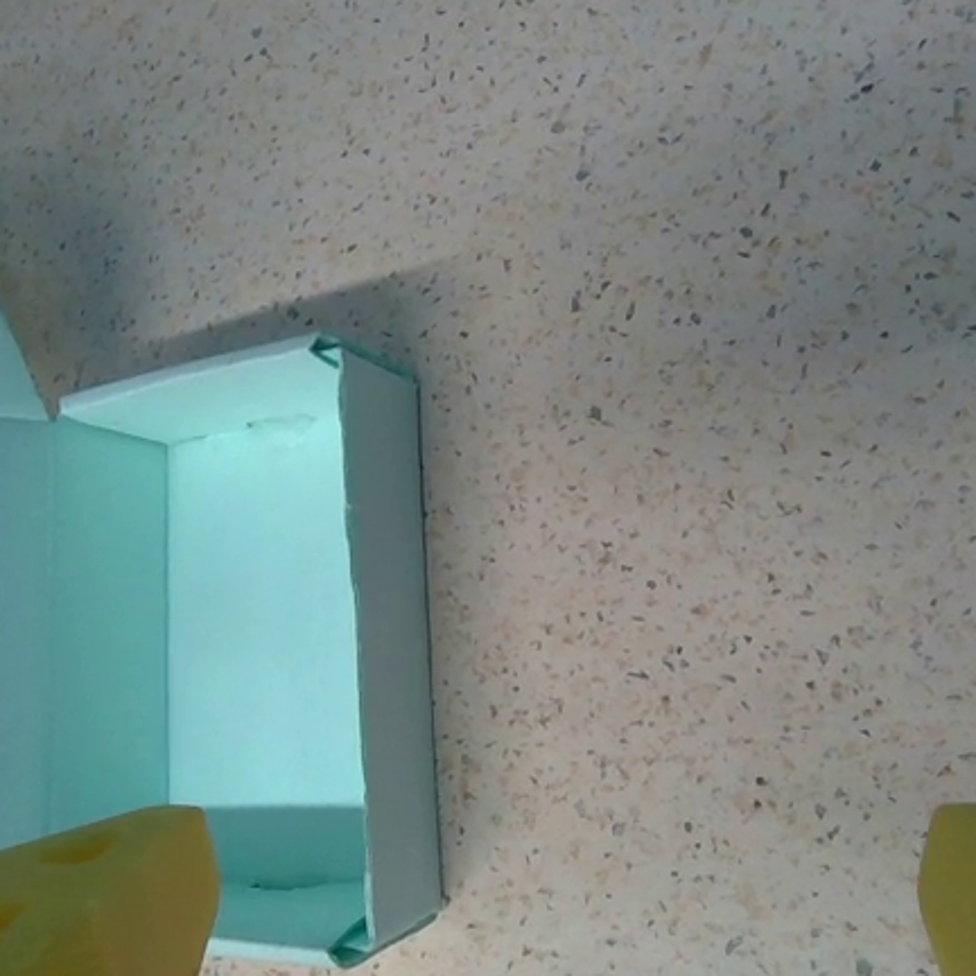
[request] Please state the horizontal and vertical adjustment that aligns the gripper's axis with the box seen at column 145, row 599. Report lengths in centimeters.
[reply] Move 13.2 centimeters to the left and 7.5 centimeters down.
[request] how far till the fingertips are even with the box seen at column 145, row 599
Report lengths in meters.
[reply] 0.172 meters along the approach axis.
